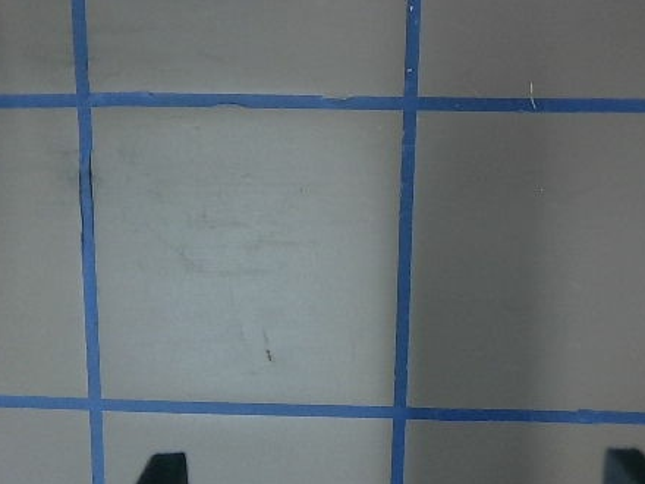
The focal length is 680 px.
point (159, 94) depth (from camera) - 49.9 cm
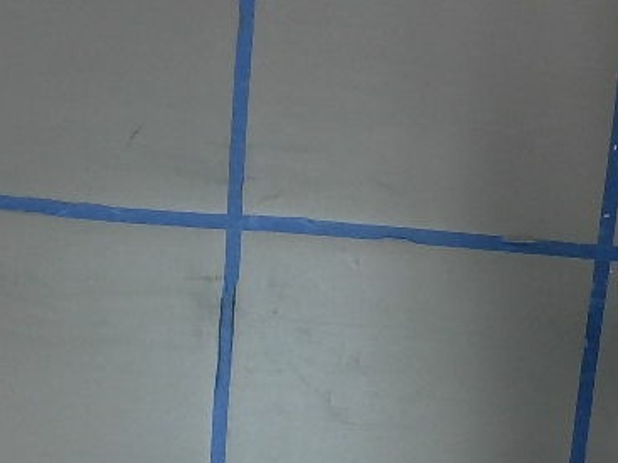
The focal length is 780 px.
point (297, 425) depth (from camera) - 52.2 cm
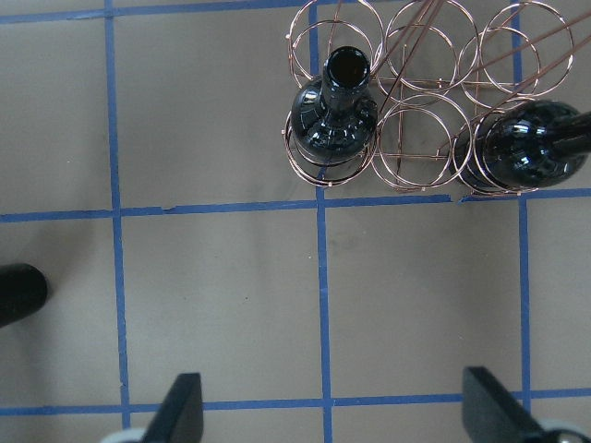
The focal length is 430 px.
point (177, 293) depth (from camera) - 51.3 cm
